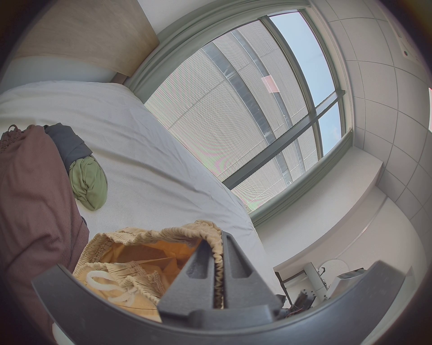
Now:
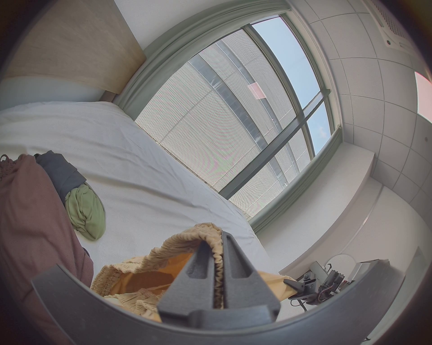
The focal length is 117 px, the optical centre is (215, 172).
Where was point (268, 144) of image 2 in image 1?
[276, 139]
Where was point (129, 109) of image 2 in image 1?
[140, 92]
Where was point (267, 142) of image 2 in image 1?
[276, 137]
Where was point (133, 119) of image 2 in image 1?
[142, 102]
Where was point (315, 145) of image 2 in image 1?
[324, 145]
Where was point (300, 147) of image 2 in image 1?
[308, 146]
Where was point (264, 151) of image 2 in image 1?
[271, 145]
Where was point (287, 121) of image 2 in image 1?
[298, 118]
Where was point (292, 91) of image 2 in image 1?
[306, 88]
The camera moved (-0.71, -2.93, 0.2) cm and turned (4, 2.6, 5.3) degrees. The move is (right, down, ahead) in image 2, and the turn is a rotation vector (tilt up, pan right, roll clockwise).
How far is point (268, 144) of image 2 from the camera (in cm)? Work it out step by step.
In image 1: (276, 139)
Lens distortion: too large to triangulate
Estimated depth ≈ 151.9 cm
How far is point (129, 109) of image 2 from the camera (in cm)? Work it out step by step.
In image 1: (140, 92)
Lens distortion: too large to triangulate
Estimated depth ≈ 78.9 cm
